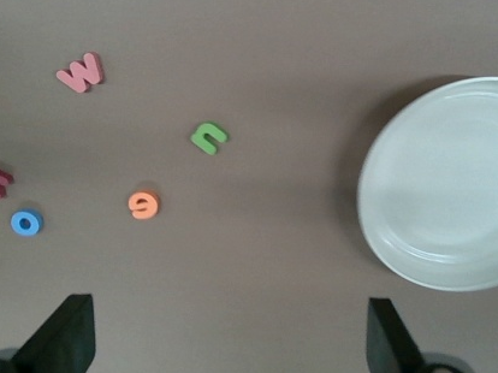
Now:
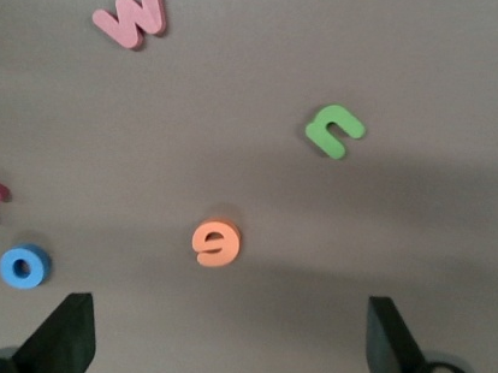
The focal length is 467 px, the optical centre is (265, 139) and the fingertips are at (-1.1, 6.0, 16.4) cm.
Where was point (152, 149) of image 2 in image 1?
[99, 150]
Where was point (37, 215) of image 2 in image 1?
[32, 191]
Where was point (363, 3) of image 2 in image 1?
[221, 60]
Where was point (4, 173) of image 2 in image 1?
[9, 167]
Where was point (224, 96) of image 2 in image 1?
[141, 118]
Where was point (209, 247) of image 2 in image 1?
[139, 207]
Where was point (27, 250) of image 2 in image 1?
[27, 213]
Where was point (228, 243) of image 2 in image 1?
[151, 205]
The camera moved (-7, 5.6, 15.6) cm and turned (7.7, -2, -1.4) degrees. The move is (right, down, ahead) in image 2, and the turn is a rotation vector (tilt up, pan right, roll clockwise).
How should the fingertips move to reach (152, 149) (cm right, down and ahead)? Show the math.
In image 1: (99, 150)
Lens distortion: small
Corrected for the turn = (99, 150) rotated by (-7.7, 2, 1.4) degrees = (114, 209)
Disparity in y = 209 - 149 = 60 px
Pixels from centre = 209 - 139 = 70 px
Depth = (focal length * move down - pixels from centre * move ahead) / disparity = (467 * 5.6 - 70 * 15.6) / 60 = (2615.2 - 1092) / 60 = 1523.2 / 60 = 25.4 cm
Right of the camera = (x - centre x) * depth / focal length = (152 - 265) * 25.4 / 467 = -6.1 cm
Down from the camera = (y - centre y) * depth / focal length = (149 - 139) * 25.4 / 467 = 0.5 cm
Offset = (right, down, depth) - fingertips = (-6.1, 0.5, 25.4) - (-1.1, 6.0, 16.4) = (-5.0, -5.5, 9.0) cm
Between the fingers? no
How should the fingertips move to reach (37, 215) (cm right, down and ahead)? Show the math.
In image 1: (32, 191)
Lens distortion: small
Corrected for the turn = (32, 191) rotated by (-7.7, 2, 1.4) degrees = (45, 249)
Disparity in y = 249 - 215 = 34 px
Pixels from centre = 249 - 139 = 110 px
Depth = (focal length * move down - pixels from centre * move ahead) / disparity = (467 * 5.6 - 110 * 15.6) / 34 = (2615.2 - 1716) / 34 = 899.2 / 34 = 26.4 cm
Right of the camera = (x - centre x) * depth / focal length = (37 - 265) * 26.4 / 467 = -12.9 cm
Down from the camera = (y - centre y) * depth / focal length = (215 - 139) * 26.4 / 467 = 4.3 cm
Offset = (right, down, depth) - fingertips = (-12.9, 4.3, 26.4) - (-1.1, 6.0, 16.4) = (-11.8, -1.7, 10.0) cm
Between the fingers? no
